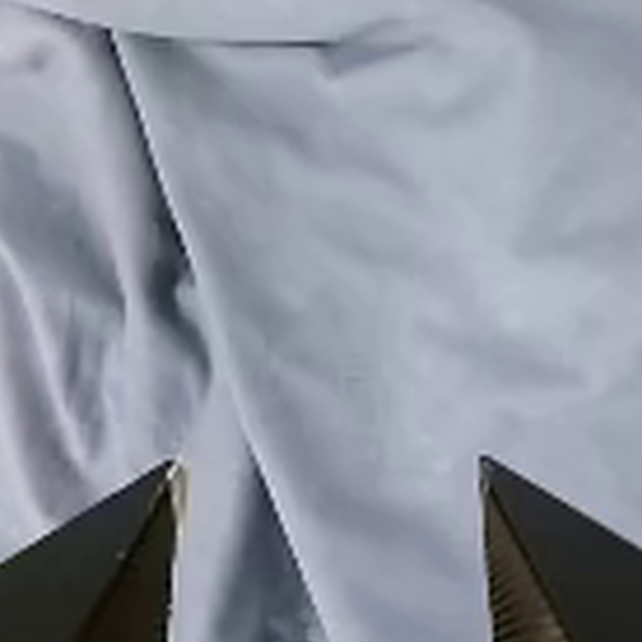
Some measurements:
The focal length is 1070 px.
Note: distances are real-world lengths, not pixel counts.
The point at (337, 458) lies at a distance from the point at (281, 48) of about 14 cm.
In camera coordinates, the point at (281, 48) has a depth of 37 cm.
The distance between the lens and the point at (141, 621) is 14 cm.
